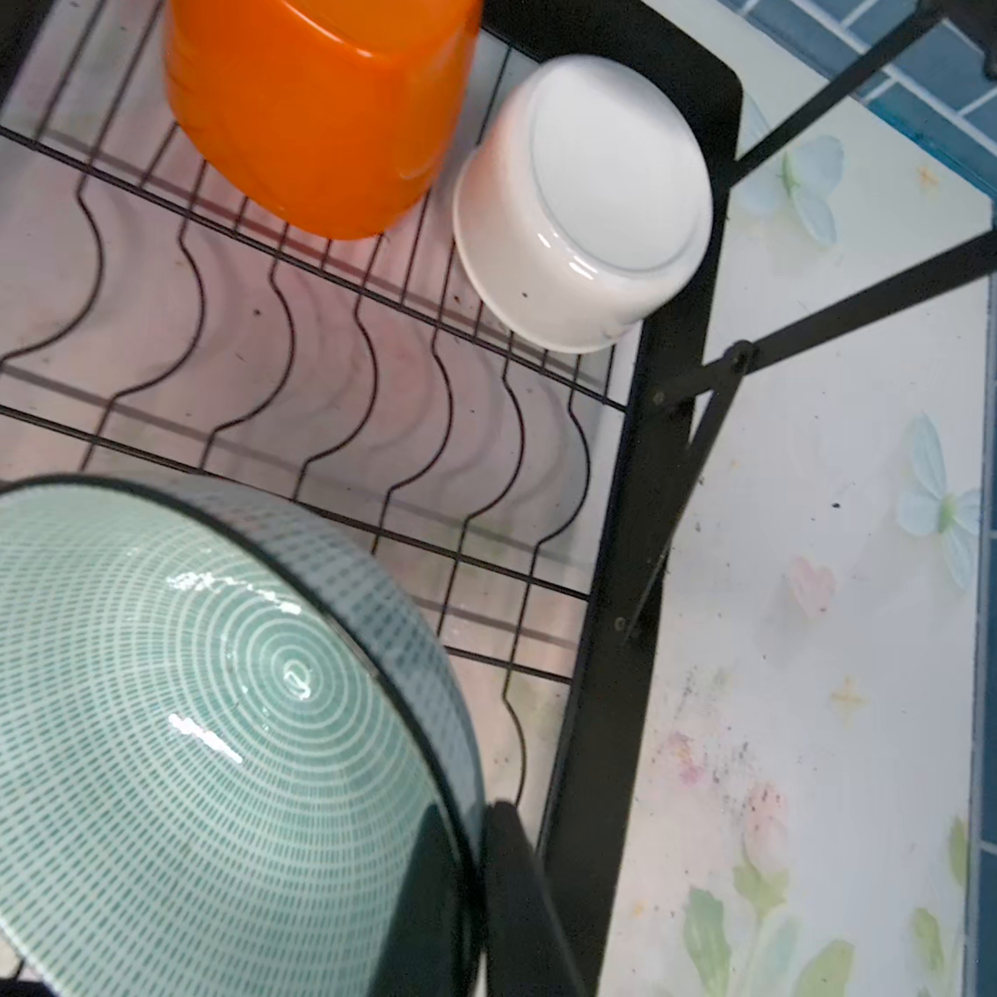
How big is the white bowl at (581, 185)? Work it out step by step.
Physical size: about 11.2 cm
Edges: (484, 302), (676, 109)
Size in pixels = sqrt((676 - 484)^2 + (302 - 109)^2) = 272 px
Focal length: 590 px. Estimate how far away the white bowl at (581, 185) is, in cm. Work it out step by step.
Depth = focal length * physical size / size in pixels = 590 * 11.2 / 272 = 24.3 cm
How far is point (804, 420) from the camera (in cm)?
37.5
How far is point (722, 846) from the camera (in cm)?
31.2
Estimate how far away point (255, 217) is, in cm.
25.9
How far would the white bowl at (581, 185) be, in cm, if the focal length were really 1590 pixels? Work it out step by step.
Depth = focal length * physical size / size in pixels = 1590 * 11.2 / 272 = 65.5 cm
